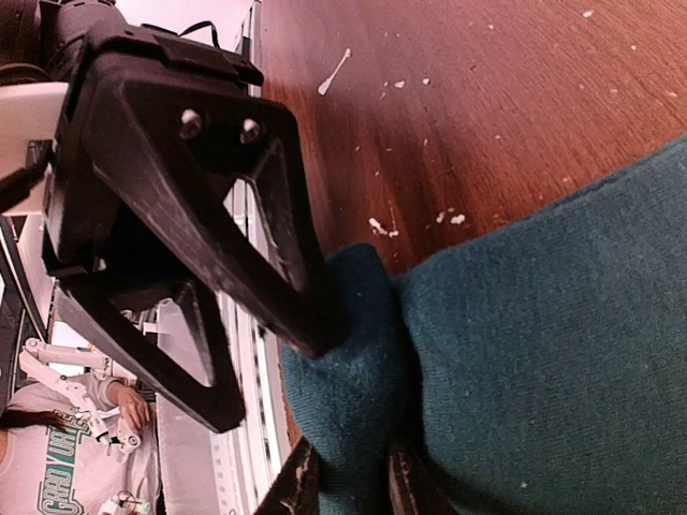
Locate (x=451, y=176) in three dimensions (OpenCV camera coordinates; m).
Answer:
(0.031, -0.024, 0.106)

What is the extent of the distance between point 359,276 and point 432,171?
0.045 m

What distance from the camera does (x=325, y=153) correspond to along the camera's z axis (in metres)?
0.174

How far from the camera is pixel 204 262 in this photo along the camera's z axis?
0.241ft

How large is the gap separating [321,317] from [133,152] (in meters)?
0.057

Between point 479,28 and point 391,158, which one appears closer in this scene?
point 479,28

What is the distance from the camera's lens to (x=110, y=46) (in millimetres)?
70

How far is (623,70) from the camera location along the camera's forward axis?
62 mm

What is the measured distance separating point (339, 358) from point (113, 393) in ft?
3.384

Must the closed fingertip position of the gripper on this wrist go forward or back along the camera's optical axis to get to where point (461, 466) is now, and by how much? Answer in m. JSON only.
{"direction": "back", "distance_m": 0.017}

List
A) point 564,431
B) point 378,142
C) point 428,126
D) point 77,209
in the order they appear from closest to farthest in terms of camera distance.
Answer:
point 564,431, point 77,209, point 428,126, point 378,142

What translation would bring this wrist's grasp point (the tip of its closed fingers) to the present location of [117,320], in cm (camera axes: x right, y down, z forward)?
(-7.9, -3.3, 1.2)

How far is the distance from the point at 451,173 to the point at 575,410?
0.244 feet

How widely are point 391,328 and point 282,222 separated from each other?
41 millimetres

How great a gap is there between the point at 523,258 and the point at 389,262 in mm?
57

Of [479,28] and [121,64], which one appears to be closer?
[121,64]

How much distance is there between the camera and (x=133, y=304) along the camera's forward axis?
0.118 meters

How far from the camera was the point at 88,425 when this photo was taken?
2.431ft

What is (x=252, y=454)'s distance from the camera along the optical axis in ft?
0.637

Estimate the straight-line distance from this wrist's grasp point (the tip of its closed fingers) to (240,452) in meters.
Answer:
0.155

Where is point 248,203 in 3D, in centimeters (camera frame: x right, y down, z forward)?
(-7.3, -3.8, 25.8)

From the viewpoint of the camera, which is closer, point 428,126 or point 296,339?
point 296,339

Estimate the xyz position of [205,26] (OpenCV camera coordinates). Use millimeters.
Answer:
(-171, -274, 355)

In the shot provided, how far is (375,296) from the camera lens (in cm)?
9.1

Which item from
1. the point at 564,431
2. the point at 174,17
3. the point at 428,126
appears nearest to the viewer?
the point at 564,431

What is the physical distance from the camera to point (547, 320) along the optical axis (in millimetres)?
67

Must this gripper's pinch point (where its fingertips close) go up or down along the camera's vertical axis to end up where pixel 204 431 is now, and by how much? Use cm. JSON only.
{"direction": "down", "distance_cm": 10.4}
